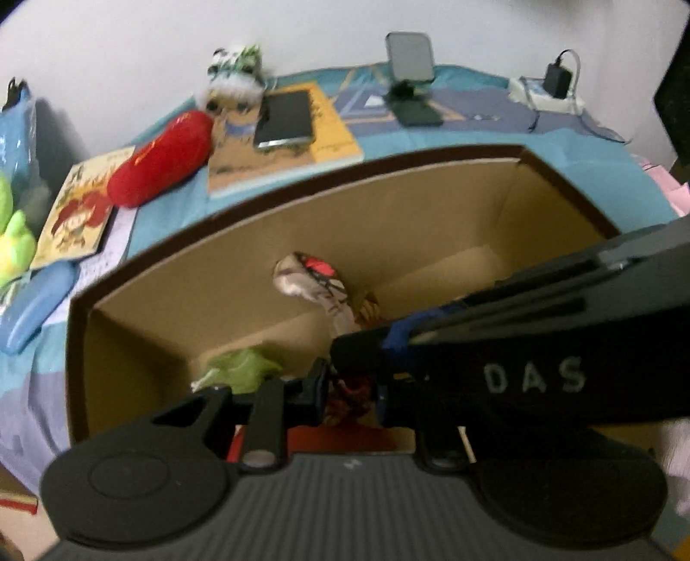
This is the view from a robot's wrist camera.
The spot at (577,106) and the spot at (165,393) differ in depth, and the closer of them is the spot at (165,393).
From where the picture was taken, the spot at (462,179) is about 0.21 m away.
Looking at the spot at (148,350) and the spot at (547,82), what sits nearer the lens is the spot at (148,350).
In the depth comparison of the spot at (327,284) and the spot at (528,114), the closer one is the spot at (327,284).
